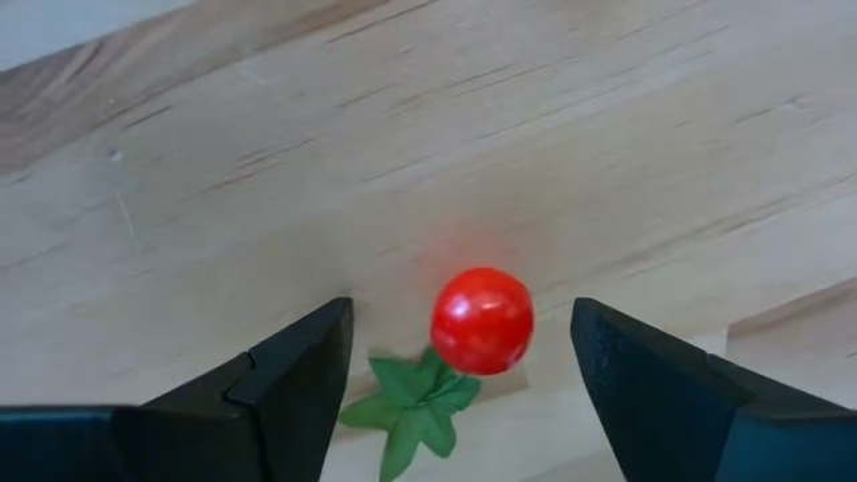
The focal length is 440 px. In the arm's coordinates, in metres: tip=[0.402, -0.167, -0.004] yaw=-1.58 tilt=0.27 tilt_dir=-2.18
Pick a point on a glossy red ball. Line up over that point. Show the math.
Glossy red ball: at (484, 322)
Where the gripper would land: (472, 320)
Error right in the picture ≈ -0.001 m
Error up in the picture ≈ 0.008 m
Picture right, in the arm's axes = (cos(yaw), sin(yaw)) = (cos(-1.58), sin(-1.58)) = (-0.009, -1.000)
Picture up, in the arm's axes = (-sin(yaw), cos(yaw)) = (1.000, -0.009)
Move = error right · picture right + error up · picture up = -0.001 · (-0.009, -1.000) + 0.008 · (1.000, -0.009) = (0.008, 0.001) m
New position = tip + move = (0.402, -0.167) + (0.008, 0.001) = (0.410, -0.166) m
Length of the move = √(0.008² + 0.001²) = 0.008 m
Already lined up (within 0.02 m)? 0.008 < 0.02, so yes
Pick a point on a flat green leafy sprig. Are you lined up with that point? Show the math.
Flat green leafy sprig: at (411, 407)
Where the gripper would land: (472, 320)
Error right in the picture ≈ -0.016 m
Error up in the picture ≈ -0.031 m
Picture right, in the arm's axes = (cos(yaw), sin(yaw)) = (cos(-1.58), sin(-1.58)) = (-0.009, -1.000)
Picture up, in the arm's axes = (-sin(yaw), cos(yaw)) = (1.000, -0.009)
Move = error right · picture right + error up · picture up = -0.016 · (-0.009, -1.000) + (-0.031) · (1.000, -0.009) = (-0.031, 0.016) m
New position = tip + move = (0.402, -0.167) + (-0.031, 0.016) = (0.371, -0.151) m
Length of the move = √((-0.031)² + 0.016²) = 0.035 m
Lined up (within 0.02 m)? 0.035 ≥ 0.02, so no
